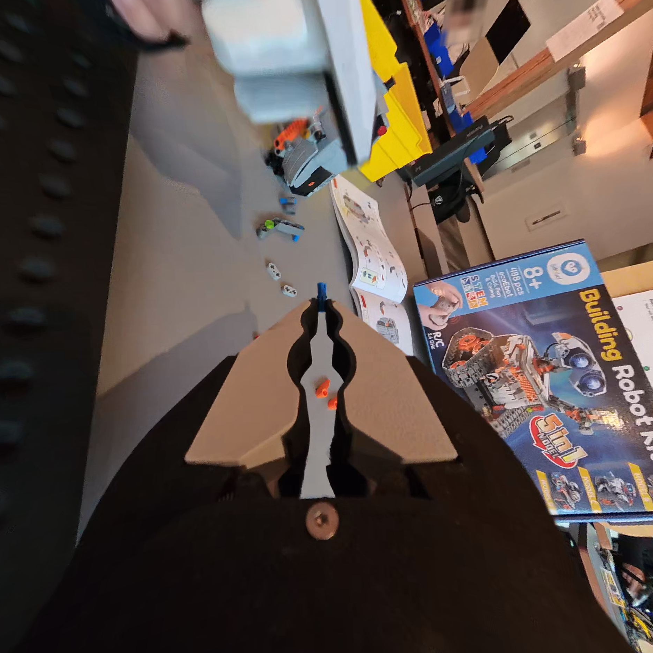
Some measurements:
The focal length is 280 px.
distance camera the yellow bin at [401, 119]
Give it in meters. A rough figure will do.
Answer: roughly 0.37m
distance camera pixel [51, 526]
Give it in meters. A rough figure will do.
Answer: roughly 0.10m
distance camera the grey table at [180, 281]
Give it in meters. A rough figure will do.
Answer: roughly 0.18m
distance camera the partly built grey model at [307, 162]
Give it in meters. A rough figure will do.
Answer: roughly 0.26m
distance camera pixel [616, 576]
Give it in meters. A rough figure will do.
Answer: roughly 1.52m
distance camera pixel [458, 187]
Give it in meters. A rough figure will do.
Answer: roughly 2.40m
